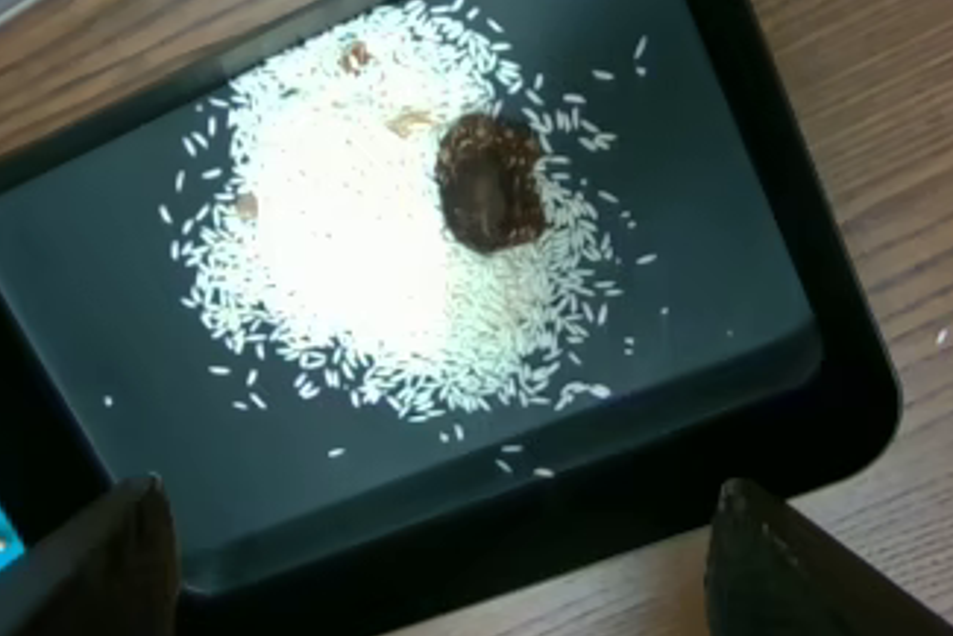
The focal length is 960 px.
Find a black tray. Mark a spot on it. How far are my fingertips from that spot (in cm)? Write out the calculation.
Where the fingertips would meet: at (435, 530), depth ≈ 9.5 cm
Black tray: at (350, 546), depth ≈ 34.2 cm
Ahead = object depth - fingertip depth = 34.2 - 9.5 = 24.7 cm
Right of the fingertips ≈ -3.1 cm
Down from the fingertips ≈ 9.7 cm
Straight-line distance = √(ahead² + right² + down²) = √(24.7² + (-3.1)² + 9.7²) = 26.7 cm
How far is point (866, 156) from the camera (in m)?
0.292
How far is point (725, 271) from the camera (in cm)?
30.3
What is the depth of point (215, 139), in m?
0.308
